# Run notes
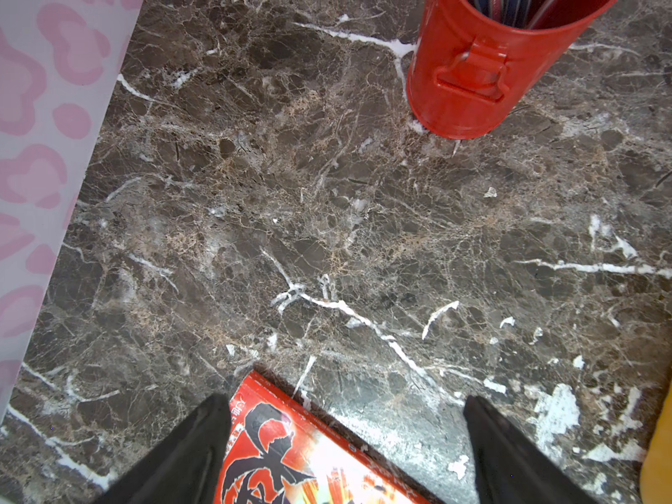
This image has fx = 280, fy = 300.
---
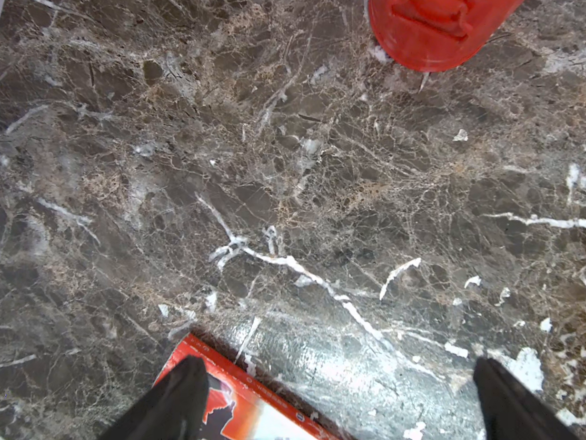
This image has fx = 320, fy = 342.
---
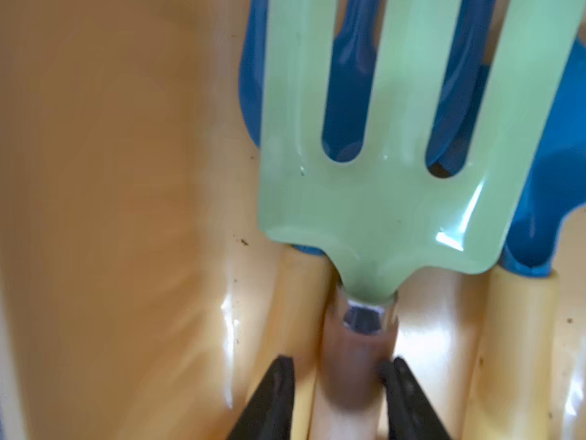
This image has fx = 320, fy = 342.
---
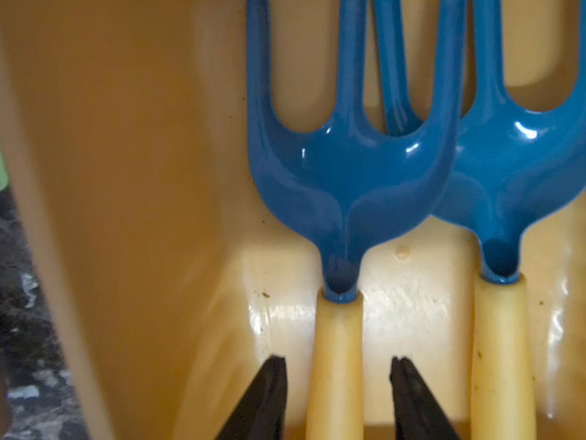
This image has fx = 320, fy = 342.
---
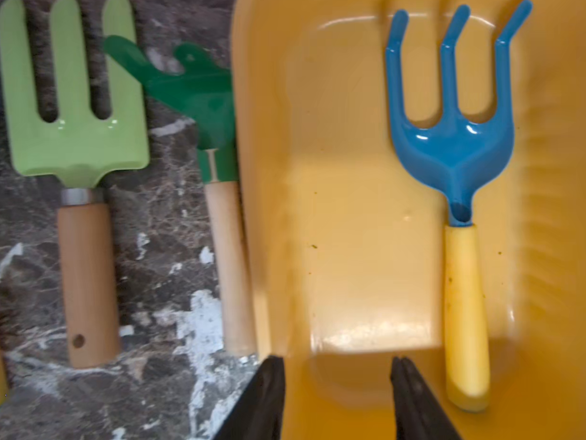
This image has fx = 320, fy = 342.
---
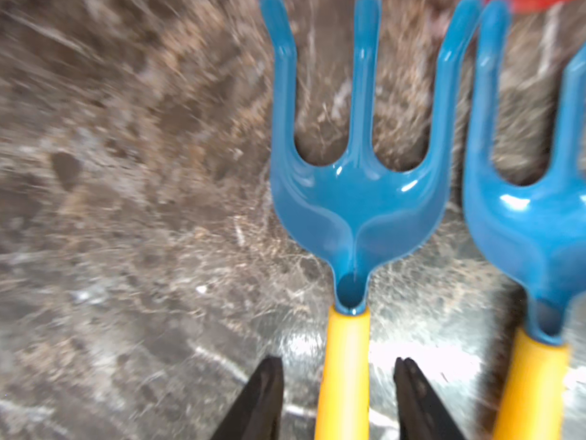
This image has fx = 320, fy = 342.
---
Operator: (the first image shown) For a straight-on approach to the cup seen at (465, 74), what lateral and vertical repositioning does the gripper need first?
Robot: Right: 0.07 m, up: 0.10 m.
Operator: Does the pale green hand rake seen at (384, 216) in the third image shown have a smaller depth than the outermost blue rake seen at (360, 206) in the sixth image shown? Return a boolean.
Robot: True
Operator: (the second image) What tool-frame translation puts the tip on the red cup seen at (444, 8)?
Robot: Right: 0.05 m, up: 0.09 m, forward: 0.10 m.
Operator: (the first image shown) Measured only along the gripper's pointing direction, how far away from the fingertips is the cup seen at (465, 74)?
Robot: 0.12 m.
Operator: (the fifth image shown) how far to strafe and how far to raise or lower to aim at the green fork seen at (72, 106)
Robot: Left: 0.14 m, up: 0.05 m.
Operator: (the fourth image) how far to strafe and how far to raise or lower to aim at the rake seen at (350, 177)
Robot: Right: 0.00 m, up: 0.04 m.
